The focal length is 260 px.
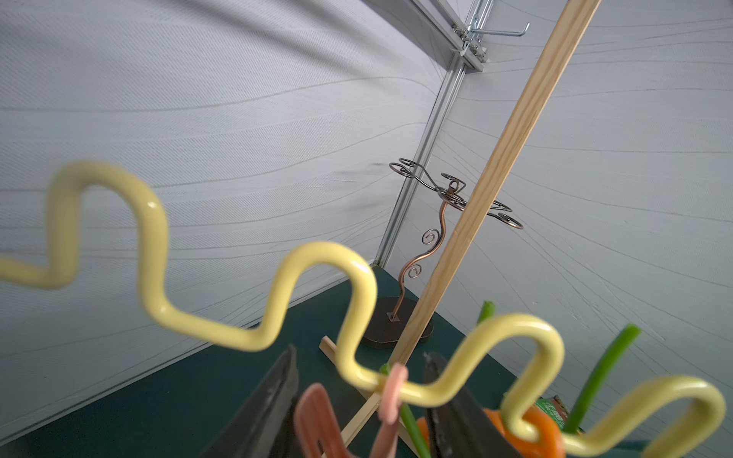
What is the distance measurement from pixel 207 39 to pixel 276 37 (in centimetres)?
7.7

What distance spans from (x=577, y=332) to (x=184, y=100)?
0.784 m

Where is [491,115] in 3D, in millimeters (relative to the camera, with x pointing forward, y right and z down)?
(593, 299, -230)

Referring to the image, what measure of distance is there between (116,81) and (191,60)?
6.5 centimetres

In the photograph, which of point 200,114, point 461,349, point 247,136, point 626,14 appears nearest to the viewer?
point 461,349

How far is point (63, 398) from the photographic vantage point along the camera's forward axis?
12.21 inches

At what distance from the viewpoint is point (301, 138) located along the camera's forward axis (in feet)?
1.303

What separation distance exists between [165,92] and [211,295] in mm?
282

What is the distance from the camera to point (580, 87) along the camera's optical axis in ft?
1.615

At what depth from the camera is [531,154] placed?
55.6cm

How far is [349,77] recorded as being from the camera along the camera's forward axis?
0.406 metres

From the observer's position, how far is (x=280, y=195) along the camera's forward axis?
42.0 cm

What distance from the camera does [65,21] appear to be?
0.622ft

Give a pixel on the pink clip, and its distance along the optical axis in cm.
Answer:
(313, 415), 7.9 cm

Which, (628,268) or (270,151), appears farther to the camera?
(628,268)

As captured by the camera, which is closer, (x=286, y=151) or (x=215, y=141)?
(x=215, y=141)

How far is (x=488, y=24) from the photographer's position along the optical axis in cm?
56.9

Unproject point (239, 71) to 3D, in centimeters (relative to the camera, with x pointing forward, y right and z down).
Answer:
(29.0, -14.0, -15.9)
